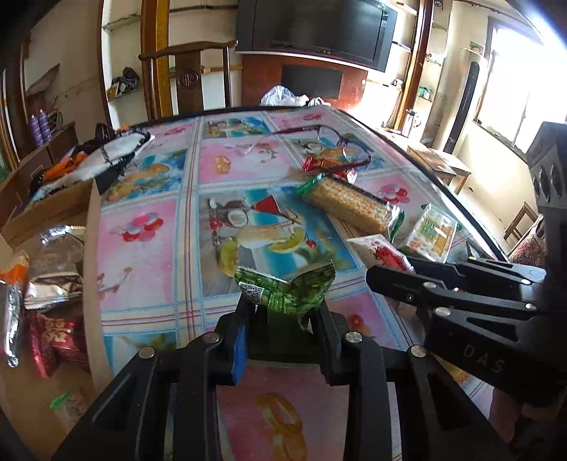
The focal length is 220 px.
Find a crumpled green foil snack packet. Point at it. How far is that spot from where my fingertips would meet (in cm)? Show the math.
Where the fingertips would meet: pixel (281, 295), depth: about 13.1 cm
Crumpled green foil snack packet: pixel (287, 287), depth: about 10.6 cm
Ahead = object depth - fingertip depth = 10.6 - 13.1 = -2.5 cm
Right of the fingertips: about 0.3 cm
Down from the fingertips: about -1.0 cm
Straight-line distance = sqrt(ahead^2 + right^2 + down^2) = sqrt((-2.5)^2 + 0.3^2 + (-1.0)^2) = 2.7 cm
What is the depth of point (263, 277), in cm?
10.9
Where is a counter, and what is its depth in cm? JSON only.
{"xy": [149, 255], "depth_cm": 16.6}
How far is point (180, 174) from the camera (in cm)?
25.5
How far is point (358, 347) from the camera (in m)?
0.072
